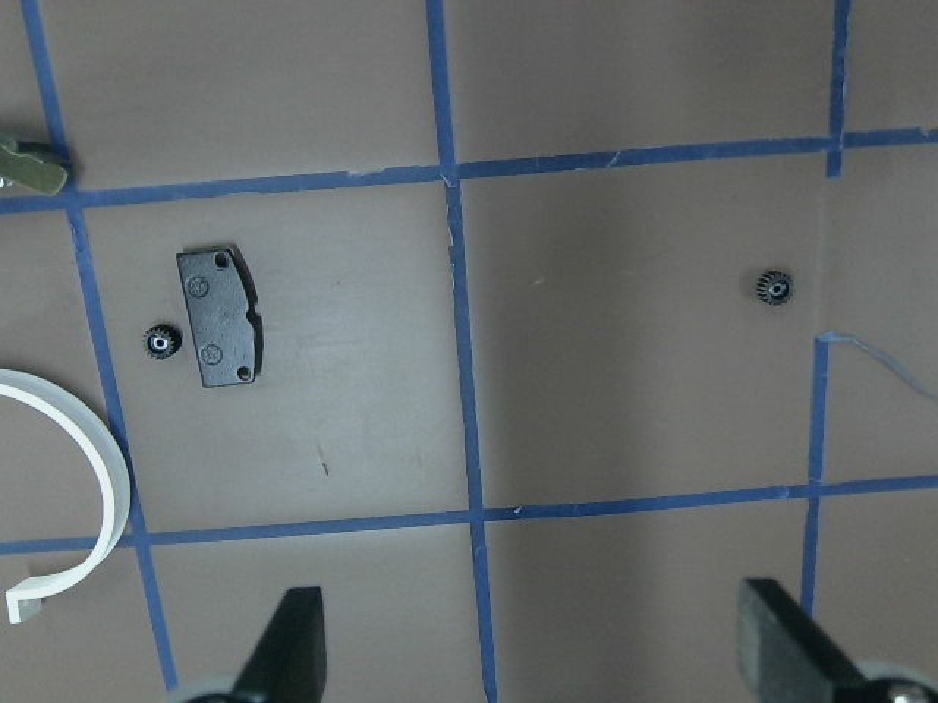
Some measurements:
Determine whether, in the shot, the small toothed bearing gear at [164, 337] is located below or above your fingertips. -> above
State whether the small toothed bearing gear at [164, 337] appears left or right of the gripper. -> left
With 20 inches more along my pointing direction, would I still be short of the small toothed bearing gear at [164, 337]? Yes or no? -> no
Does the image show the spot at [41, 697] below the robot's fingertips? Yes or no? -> yes
